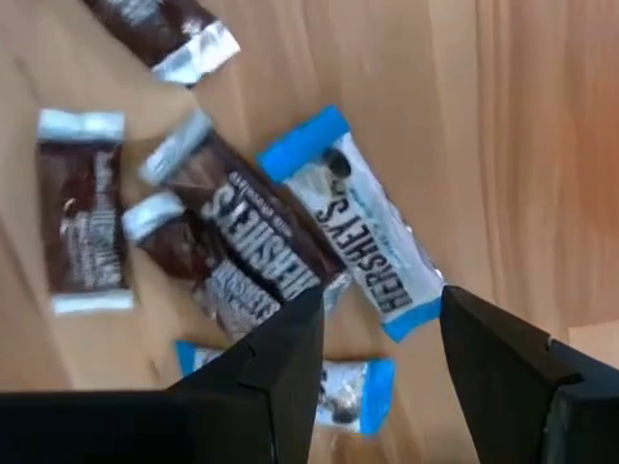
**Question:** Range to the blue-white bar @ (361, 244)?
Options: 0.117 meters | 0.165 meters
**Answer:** 0.165 meters

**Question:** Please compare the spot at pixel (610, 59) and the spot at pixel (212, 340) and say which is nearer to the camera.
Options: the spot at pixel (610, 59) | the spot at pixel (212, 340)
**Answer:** the spot at pixel (610, 59)

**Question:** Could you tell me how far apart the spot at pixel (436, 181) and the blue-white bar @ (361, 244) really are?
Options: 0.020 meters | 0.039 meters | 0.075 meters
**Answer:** 0.039 meters

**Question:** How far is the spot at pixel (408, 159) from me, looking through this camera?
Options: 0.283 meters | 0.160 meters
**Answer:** 0.160 meters

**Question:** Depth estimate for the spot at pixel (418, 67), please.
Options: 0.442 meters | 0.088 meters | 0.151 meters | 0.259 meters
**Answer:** 0.151 meters

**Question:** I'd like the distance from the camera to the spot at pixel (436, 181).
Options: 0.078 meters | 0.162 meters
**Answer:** 0.162 meters

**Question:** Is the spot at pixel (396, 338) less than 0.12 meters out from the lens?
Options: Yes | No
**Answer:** No

